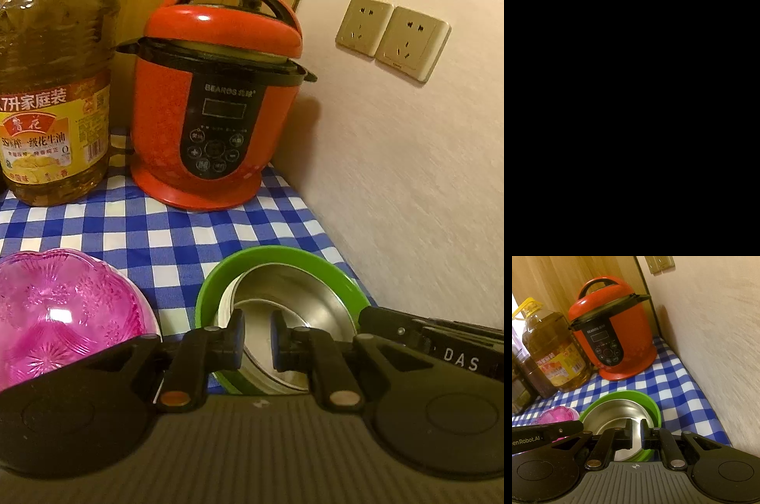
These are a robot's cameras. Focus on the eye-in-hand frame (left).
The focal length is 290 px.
distance from camera to the large oil bottle seen at column 51, row 117: 22.5 cm
the green bowl seen at column 280, row 258–the steel bowl seen at column 299, row 299 distance: 4.0 cm
the steel bowl seen at column 299, row 299 depth from viewpoint: 24.0 cm
distance from camera to the spot at column 49, row 314: 21.0 cm
